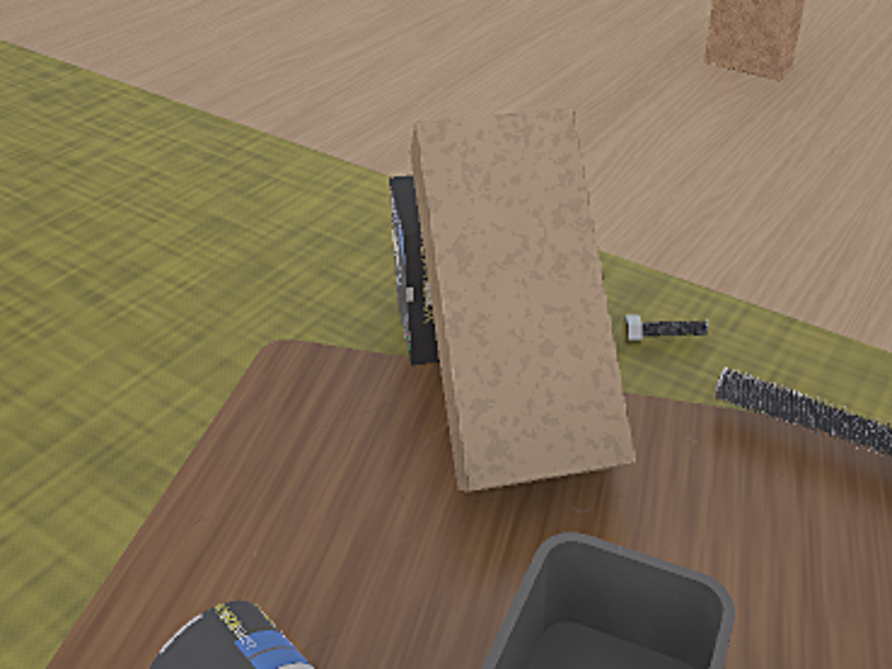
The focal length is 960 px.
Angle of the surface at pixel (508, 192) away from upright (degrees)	47
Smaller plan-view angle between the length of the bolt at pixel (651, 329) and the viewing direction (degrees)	89
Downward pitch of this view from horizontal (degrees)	39
